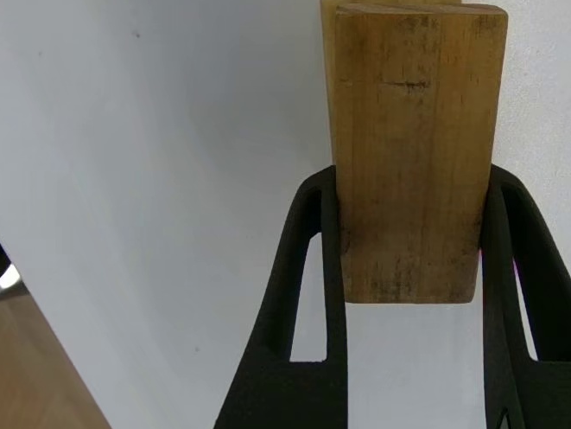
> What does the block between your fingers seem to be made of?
Wood
> Is the camera more than 34 centimeters away from point (23, 252)? (Y/N)
N
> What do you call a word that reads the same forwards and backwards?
A palindrome
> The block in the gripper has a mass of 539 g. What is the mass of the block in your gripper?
539 g
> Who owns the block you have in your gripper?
I can't tell from the photo who owns it.
> Range to point (50, 426) in centimetres? Just the number.
126.1
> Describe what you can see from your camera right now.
Two black gripper fingers are on either side of a rectangular wooden block, with part of a lighter piece showing behind it. Below is a plain white surface with a few small marks. A brown area, probably the floor, shows past its edge at the lower left.
> How far is the brown floor seen at (21, 404) from me, looking through this camera in centimetres? Just the number.
124.5
